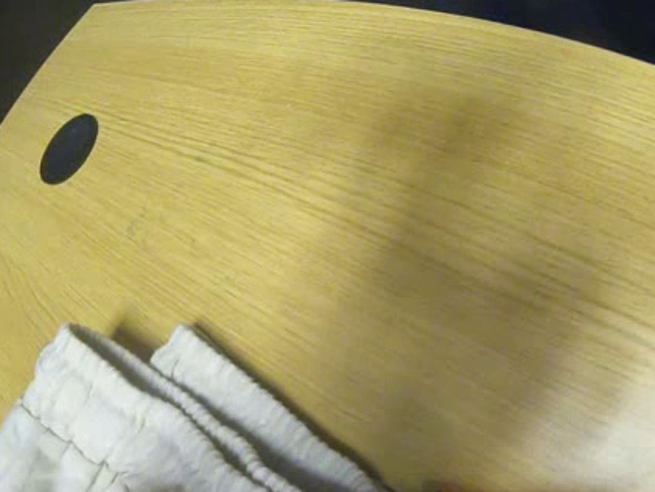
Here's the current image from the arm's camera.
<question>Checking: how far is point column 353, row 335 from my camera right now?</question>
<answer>Roughly 17.5 cm.</answer>
